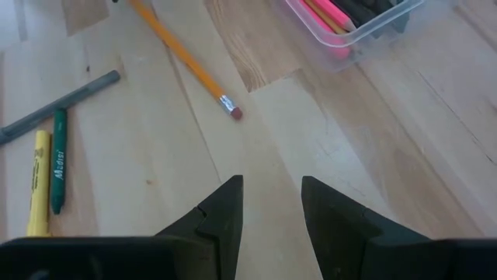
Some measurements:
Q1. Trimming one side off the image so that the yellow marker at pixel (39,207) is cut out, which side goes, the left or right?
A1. left

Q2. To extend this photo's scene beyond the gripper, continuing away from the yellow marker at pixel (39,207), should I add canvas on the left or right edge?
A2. right

